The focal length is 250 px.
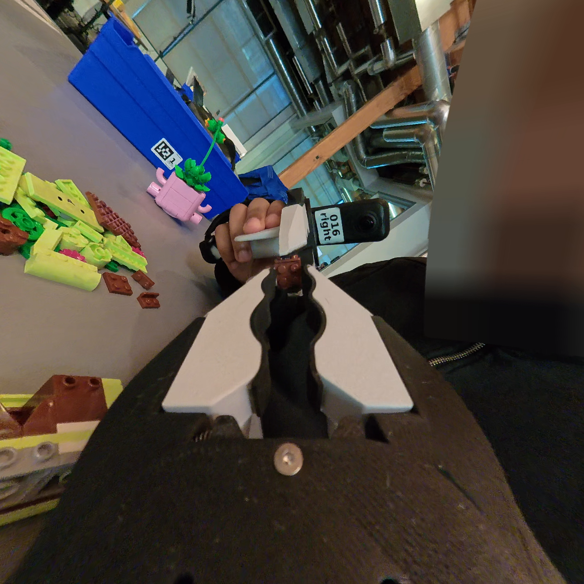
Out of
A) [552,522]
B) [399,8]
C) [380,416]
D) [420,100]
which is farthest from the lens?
[420,100]

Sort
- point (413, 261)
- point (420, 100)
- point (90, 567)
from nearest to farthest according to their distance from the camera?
point (90, 567)
point (413, 261)
point (420, 100)

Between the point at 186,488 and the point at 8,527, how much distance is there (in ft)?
0.271

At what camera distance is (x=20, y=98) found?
21.6 cm

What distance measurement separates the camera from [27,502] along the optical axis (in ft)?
0.237

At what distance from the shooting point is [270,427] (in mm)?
218

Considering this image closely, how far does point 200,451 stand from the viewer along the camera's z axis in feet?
0.168

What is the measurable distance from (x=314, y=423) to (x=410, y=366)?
6.93 inches

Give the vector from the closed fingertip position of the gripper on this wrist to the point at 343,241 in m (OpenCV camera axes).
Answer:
(0.060, -0.044, 0.130)

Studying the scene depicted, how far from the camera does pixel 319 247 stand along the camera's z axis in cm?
442.5

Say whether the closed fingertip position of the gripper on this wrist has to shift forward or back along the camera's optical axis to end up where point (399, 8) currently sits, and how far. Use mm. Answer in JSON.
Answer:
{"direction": "forward", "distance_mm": 1840}

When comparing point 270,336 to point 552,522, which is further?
point 270,336

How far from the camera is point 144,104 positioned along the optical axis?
0.367m

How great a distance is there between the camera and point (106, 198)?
0.776 ft

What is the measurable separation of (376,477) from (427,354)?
0.206 meters

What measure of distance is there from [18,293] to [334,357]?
0.153 metres

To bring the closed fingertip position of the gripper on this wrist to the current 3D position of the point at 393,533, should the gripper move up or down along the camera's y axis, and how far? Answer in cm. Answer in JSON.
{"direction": "down", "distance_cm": 5.5}

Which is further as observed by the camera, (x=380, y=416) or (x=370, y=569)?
(x=380, y=416)

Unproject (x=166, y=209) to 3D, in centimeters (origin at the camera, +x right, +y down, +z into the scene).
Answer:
(-17.1, -11.2, 33.4)

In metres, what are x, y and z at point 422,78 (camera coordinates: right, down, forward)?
(1.212, -1.976, 2.269)

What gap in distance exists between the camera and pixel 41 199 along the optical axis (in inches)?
5.63

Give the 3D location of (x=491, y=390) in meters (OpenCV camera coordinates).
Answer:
(0.152, 0.075, 0.187)

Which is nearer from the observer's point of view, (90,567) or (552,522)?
(90,567)

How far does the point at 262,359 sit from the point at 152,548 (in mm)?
45

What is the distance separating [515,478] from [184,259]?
343 millimetres

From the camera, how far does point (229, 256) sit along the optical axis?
0.251 m

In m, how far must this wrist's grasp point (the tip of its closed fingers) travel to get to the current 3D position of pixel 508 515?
0.127
